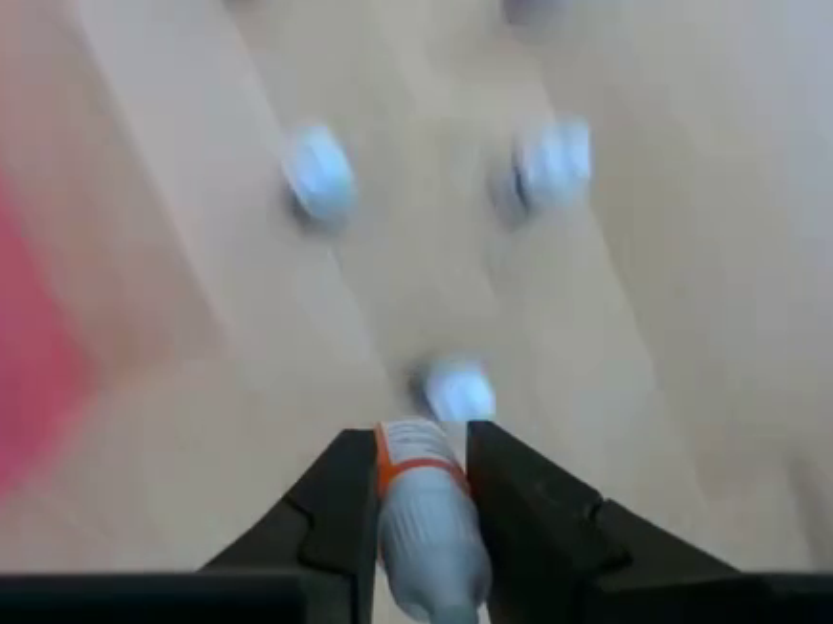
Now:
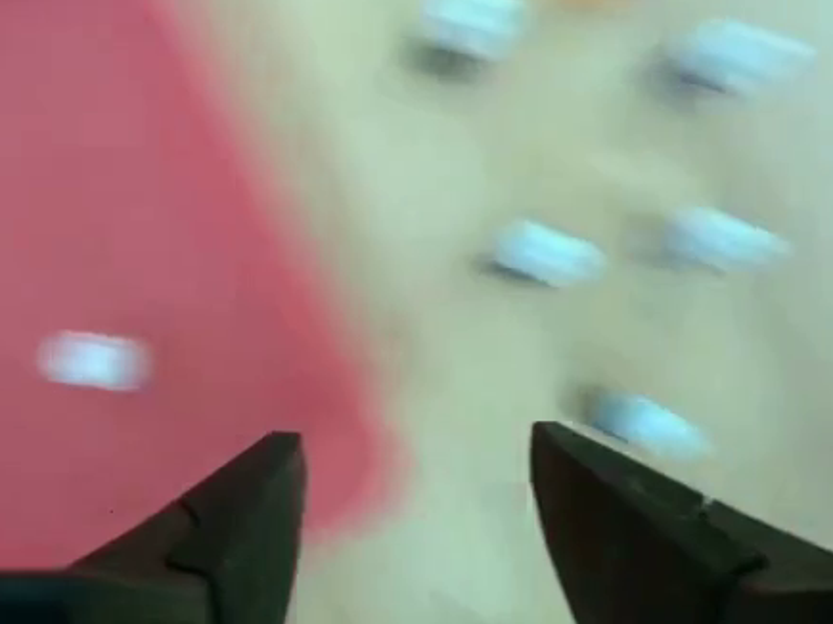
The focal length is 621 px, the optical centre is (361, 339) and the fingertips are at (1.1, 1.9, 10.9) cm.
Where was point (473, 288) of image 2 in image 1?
[271, 237]
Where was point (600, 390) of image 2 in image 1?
[428, 368]
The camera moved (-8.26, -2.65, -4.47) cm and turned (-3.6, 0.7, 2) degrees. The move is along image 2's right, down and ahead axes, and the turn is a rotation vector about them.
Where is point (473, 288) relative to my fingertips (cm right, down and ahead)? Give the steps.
Match in image 1: (271, 237)
Lens distortion: small
Corrected for the turn = (271, 237) rotated by (3.6, -0.7, -2) degrees = (258, 200)
Shift in x = 258 − 473 = -215 px
Pixels from centre = 258 − 361 = -103 px
Depth = (focal length × move right − pixels from centre × move ahead) ÷ shift = (621 × (-8.26) − (-103) × (-4.47)) ÷ (-215) = (-5129.46 − 460.41) ÷ (-215) = -5589.87 ÷ (-215) = 26.0 cm
Right of the camera = (x − centre x) × depth ÷ focal length = (473 − 361) × 26.0 ÷ 621 = 4.7 cm
Down from the camera = (y − centre y) × depth ÷ focal length = (288 − 339) × 26.0 ÷ 621 = -2.1 cm
Offset = (right, down, depth) − fingertips = (4.7, -2.1, 26.0) − (1.1, 1.9, 10.9) = (3.6, -4.0, 15.1) cm
Between the fingers? no
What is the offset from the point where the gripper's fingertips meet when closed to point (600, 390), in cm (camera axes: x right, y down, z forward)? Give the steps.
Match in image 1: (428, 368)
Lens distortion: small
Corrected for the turn = (428, 368) rotated by (3.6, -0.7, -2) degrees = (421, 327)
Shift in x = 421 − 600 = -179 px
Pixels from centre = 421 − 361 = 60 px
Depth = (focal length × move right − pixels from centre × move ahead) ÷ shift = (621 × (-8.26) − 60 × (-4.47)) ÷ (-179) = (-5129.46 − (-268.2)) ÷ (-179) = -4861.26 ÷ (-179) = 27.2 cm
Right of the camera = (x − centre x) × depth ÷ focal length = (600 − 361) × 27.2 ÷ 621 = 10.5 cm
Down from the camera = (y − centre y) × depth ÷ focal length = (390 − 339) × 27.2 ÷ 621 = 2.2 cm
Offset = (right, down, depth) − fingertips = (10.5, 2.2, 27.2) − (1.1, 1.9, 10.9) = (9.4, 0.3, 16.3) cm
Between the fingers? no
